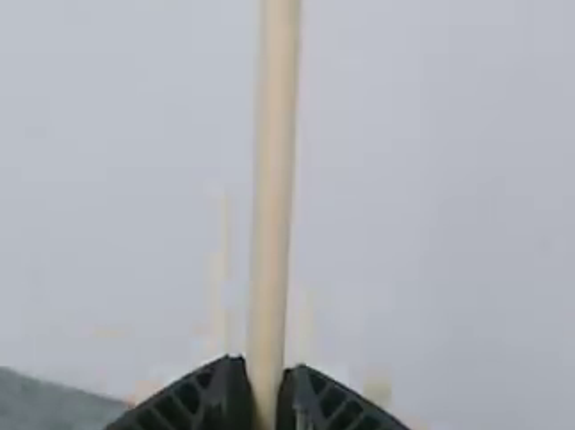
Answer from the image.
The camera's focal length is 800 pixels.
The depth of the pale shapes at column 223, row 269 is 0.40 m.
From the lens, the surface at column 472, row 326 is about 0.39 m away.
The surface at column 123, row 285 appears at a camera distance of 0.42 m.
